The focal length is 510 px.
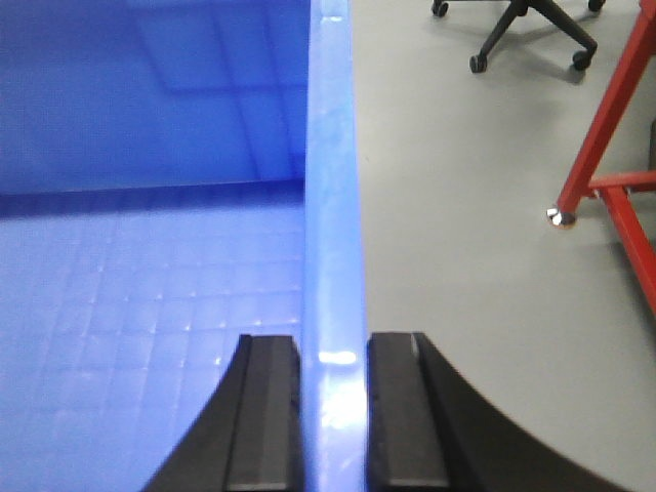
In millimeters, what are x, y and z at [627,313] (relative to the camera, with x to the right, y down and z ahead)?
(662, 177, 1104)

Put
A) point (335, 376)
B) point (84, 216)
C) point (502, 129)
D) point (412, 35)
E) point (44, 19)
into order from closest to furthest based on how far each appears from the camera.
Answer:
1. point (335, 376)
2. point (44, 19)
3. point (84, 216)
4. point (502, 129)
5. point (412, 35)

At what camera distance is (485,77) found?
1577 mm

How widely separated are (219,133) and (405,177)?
3.585ft

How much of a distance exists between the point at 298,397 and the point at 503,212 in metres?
1.252

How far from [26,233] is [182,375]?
149 mm

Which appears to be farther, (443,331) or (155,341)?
(443,331)

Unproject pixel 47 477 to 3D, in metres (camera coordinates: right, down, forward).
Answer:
(-0.145, 0.130, 0.269)

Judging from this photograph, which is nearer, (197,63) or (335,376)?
(335,376)

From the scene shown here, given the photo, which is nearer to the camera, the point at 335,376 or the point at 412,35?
the point at 335,376

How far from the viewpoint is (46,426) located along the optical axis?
27.0 centimetres

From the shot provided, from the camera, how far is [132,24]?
0.257m

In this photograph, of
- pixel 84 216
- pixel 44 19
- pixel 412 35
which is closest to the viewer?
pixel 44 19

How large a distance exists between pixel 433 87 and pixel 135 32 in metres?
1.446

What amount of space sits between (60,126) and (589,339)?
109.8cm

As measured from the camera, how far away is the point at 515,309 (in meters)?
1.117

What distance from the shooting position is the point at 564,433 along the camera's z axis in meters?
1.012

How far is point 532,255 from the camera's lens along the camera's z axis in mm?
1184

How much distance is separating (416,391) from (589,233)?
50.00 inches

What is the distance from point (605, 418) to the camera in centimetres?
102.0

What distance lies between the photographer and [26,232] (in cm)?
33.0

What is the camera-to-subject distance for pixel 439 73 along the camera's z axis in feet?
5.339

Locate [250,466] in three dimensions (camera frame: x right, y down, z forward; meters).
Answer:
(-0.011, 0.034, 0.074)
